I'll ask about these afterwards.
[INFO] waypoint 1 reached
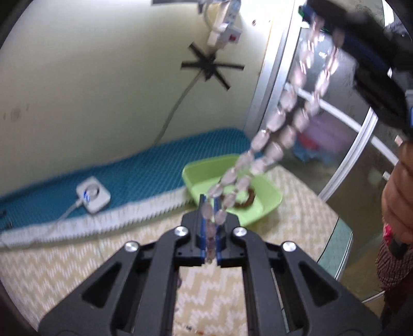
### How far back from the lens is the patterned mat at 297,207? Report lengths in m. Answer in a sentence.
Relative to the camera, the patterned mat at 297,207 sits at a depth of 0.348 meters.

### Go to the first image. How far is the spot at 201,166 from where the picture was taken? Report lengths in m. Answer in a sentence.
The distance between the lens and the spot at 201,166 is 0.339 meters.

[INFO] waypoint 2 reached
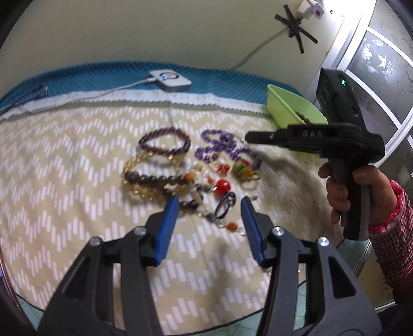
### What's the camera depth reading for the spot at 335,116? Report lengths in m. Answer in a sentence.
The camera is separated from the spot at 335,116 by 0.134 meters.

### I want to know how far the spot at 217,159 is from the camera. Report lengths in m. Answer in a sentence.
The distance between the lens and the spot at 217,159 is 0.188 meters.

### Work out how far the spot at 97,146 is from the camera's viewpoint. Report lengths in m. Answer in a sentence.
From the viewpoint of this photo, the spot at 97,146 is 0.148 meters away.

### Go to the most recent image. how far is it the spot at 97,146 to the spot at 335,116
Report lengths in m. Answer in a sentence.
Taking depth into account, the spot at 97,146 and the spot at 335,116 are 0.275 meters apart.

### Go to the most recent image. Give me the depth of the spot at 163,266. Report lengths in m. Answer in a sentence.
The distance from the camera to the spot at 163,266 is 0.102 meters.

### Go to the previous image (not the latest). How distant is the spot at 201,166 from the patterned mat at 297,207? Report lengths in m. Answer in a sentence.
The real-world distance between the patterned mat at 297,207 and the spot at 201,166 is approximately 0.261 meters.

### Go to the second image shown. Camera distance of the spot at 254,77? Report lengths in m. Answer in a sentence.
The camera is separated from the spot at 254,77 by 0.429 meters.

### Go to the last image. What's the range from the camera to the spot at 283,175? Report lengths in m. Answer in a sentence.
Measured from the camera, the spot at 283,175 is 0.204 meters away.

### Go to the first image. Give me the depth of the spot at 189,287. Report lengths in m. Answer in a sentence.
The spot at 189,287 is at a depth of 0.185 meters.

